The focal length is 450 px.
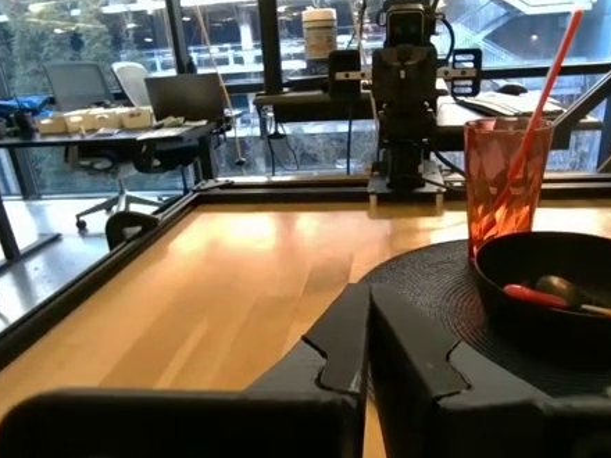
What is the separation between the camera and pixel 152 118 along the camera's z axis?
90.34 inches

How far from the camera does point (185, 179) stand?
305.6 cm

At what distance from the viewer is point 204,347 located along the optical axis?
0.414 metres

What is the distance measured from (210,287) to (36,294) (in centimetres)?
231.1

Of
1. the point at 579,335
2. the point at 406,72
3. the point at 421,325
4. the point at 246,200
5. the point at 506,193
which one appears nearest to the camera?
the point at 421,325

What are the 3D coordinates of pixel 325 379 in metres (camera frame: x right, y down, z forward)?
(0.003, 0.020, 0.061)

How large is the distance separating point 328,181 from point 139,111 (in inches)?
69.01

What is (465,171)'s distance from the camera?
0.480 metres

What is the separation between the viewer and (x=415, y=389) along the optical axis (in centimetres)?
6.9

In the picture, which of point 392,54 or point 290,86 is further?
point 290,86

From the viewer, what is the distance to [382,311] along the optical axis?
8.7cm

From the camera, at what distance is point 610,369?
33.1cm

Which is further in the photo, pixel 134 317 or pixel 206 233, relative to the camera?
pixel 206 233

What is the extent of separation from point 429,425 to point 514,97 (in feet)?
4.274

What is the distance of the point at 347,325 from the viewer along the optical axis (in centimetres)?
7.9

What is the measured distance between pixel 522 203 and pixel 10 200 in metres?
4.381

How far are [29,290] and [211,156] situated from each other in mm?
1219

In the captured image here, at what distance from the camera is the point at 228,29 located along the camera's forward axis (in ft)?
11.029

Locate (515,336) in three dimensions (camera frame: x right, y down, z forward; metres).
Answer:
(0.174, 0.089, 0.364)

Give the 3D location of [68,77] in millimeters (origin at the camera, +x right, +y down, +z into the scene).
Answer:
(-1672, -1076, 3220)

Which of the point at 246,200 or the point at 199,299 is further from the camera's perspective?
the point at 246,200

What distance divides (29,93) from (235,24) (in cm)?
177.5

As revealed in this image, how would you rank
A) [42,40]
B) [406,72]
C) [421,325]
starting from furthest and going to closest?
[42,40], [406,72], [421,325]
